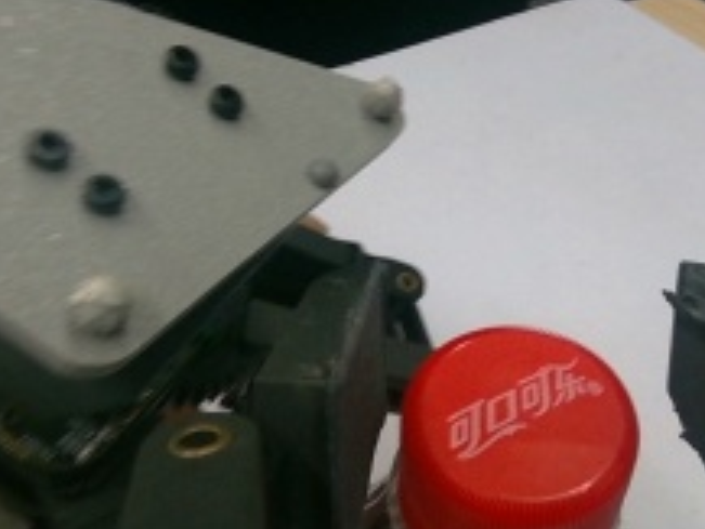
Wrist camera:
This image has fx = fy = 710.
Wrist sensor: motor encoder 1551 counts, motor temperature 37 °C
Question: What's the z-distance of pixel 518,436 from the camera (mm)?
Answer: 86 mm

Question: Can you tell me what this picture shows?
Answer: A bottle with a red cap bearing white Chinese lettering stands near a dark gripper with a grey metal plate, over a white surface.

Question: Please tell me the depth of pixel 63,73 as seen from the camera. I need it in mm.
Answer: 81 mm

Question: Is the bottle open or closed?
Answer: Closed, with its cap on

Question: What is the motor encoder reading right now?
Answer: The motor encoder reads 1551 counts.

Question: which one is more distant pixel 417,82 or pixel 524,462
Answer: pixel 417,82

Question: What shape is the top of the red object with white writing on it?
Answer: Round

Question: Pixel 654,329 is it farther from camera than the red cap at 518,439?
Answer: yes

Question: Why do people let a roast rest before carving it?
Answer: Resting lets the juices settle back into the meat so fewer run out when it is cut.

